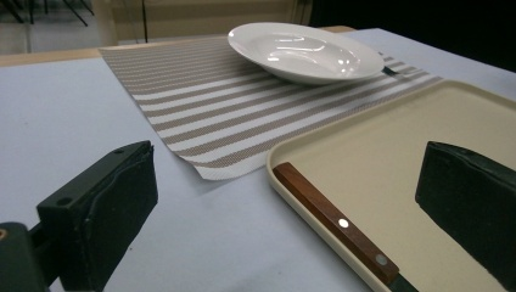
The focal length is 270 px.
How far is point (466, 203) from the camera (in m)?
0.075
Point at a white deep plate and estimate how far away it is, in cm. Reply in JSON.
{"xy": [310, 56], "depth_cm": 41.6}
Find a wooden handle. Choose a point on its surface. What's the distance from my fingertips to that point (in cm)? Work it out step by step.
Where the fingertips would meet: at (280, 163), depth ≈ 11.4 cm
Wooden handle: at (302, 189), depth ≈ 17.9 cm
Ahead = object depth − fingertip depth = 17.9 − 11.4 = 6.5 cm
Right of the fingertips ≈ 2.1 cm
Down from the fingertips ≈ 2.2 cm
Distance = √(ahead² + right² + down²) = √(6.5² + 2.1² + 2.2²) = 7.2 cm
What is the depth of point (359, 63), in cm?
36.2
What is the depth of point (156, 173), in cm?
19.4
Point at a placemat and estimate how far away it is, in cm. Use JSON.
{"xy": [223, 110], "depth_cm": 27.3}
